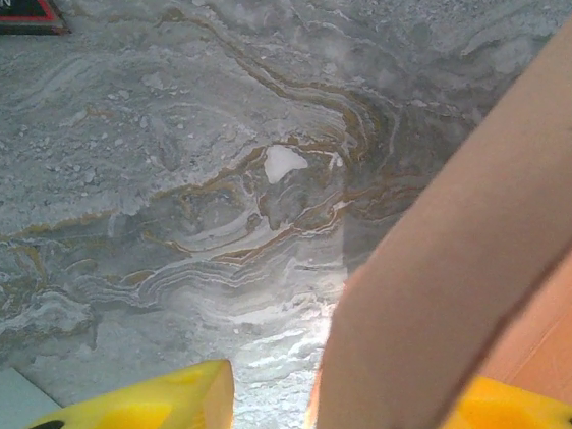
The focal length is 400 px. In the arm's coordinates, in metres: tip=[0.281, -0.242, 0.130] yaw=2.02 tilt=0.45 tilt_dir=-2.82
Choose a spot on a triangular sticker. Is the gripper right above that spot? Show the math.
Triangular sticker: pixel (9, 10)
Spot straight below the gripper: (299, 299)
Error right in the image ≈ -0.137 m
Error up in the image ≈ 0.140 m
Image right, in the arm's axes = (cos(yaw), sin(yaw)) = (cos(2.02), sin(2.02)) = (-0.434, 0.901)
Image up, in the arm's axes = (-sin(yaw), cos(yaw)) = (-0.901, -0.434)
Move = error right * image right + error up * image up = -0.137 * (-0.434, 0.901) + 0.140 * (-0.901, -0.434) = (-0.067, -0.184) m
Goal = tip + move = (0.281, -0.242) + (-0.067, -0.184) = (0.214, -0.426) m
Distance to move = sqrt((-0.067)^2 + (-0.184)^2) = 0.196 m
Lined up (within 0.02 m)? 0.196 >= 0.02, so no
